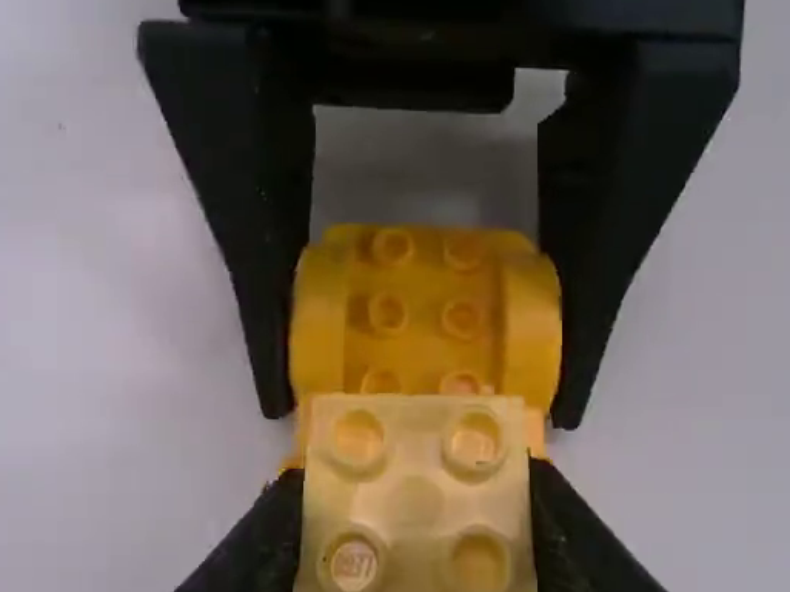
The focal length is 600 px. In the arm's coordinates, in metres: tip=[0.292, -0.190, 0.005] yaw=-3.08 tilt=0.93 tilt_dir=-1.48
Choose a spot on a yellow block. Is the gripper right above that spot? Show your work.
Yellow block: pixel (418, 518)
Spot straight below the gripper: (418, 495)
Gap right in the picture ≈ 0.001 m
Gap up in the picture ≈ -0.005 m
Picture right, in the arm's axes = (cos(yaw), sin(yaw)) = (cos(-3.08), sin(-3.08)) = (-0.998, -0.062)
Picture up, in the arm's axes = (-sin(yaw), cos(yaw)) = (0.062, -0.998)
Move = gap right × picture right + gap up × picture up = 0.001 × (-0.998, -0.062) + (-0.005) × (0.062, -0.998) = (-0.001, 0.005) m
Goal = tip + move = (0.292, -0.190) + (-0.001, 0.005) = (0.291, -0.185) m
Distance to move = √((-0.001)² + 0.005²) = 0.005 m
Lined up (within 0.02 m)? 0.005 < 0.02, so yes
